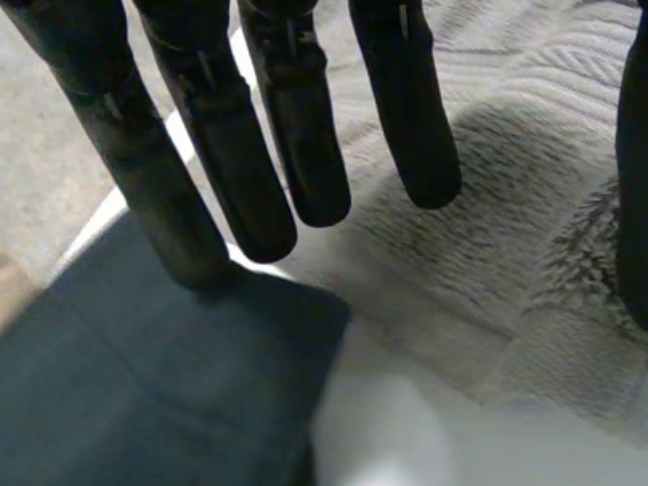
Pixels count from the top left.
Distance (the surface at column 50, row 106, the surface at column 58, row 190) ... 76 millimeters
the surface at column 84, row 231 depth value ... 617 millimeters
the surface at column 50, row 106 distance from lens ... 612 millimeters
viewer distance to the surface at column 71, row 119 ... 621 millimeters
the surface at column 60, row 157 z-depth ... 618 millimeters
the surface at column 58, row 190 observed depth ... 619 millimeters
